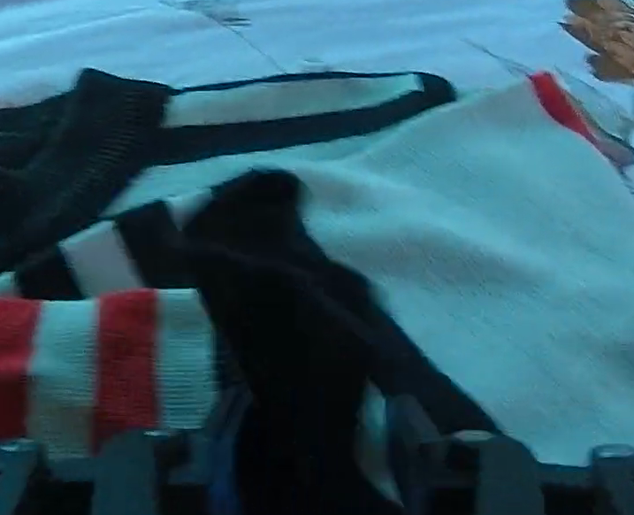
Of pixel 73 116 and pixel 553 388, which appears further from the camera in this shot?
pixel 73 116

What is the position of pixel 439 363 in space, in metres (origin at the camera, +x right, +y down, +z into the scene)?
(0.034, 0.030, 0.181)

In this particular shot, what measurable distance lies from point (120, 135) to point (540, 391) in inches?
7.18

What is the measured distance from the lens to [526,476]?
0.087 m

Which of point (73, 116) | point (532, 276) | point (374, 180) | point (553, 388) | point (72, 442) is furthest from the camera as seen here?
point (73, 116)

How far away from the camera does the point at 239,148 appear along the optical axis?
0.837ft

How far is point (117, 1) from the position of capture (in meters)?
0.350

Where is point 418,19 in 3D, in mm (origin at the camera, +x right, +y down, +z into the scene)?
(56, -130, 342)

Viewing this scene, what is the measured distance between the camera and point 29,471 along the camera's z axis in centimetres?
8.5

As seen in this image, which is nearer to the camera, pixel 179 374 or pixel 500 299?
pixel 179 374

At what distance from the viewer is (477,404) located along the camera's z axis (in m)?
0.172

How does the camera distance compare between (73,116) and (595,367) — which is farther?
(73,116)

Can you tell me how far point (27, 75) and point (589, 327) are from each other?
274mm

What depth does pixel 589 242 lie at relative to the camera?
0.210 metres

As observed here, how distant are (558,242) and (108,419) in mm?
150

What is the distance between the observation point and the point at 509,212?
218 millimetres

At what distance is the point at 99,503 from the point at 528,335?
14.1 centimetres

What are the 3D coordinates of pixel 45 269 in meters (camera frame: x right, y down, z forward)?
(-0.086, 0.004, 0.196)

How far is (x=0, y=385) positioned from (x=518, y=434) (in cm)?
13.8

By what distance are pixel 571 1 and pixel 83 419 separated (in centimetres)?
36.9

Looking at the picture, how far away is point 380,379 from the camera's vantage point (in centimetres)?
17.2

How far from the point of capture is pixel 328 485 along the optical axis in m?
0.144

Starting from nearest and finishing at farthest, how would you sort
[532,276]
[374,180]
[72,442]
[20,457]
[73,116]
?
[20,457] < [72,442] < [532,276] < [374,180] < [73,116]
